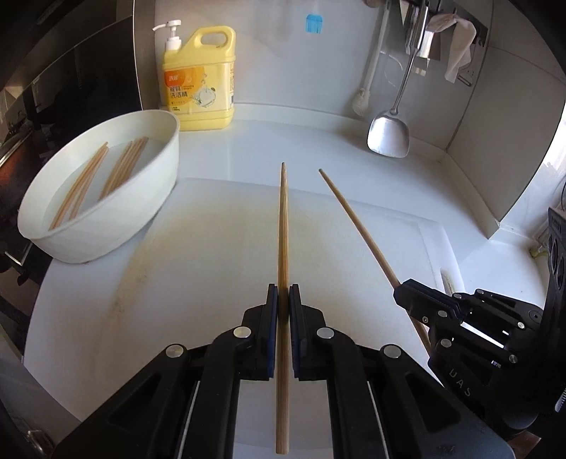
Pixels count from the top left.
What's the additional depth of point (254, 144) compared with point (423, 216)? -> 6.5 cm
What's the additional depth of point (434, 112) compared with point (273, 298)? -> 25.8 cm
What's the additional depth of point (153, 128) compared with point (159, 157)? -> 10.8 cm
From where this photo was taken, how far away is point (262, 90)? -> 38.6 cm
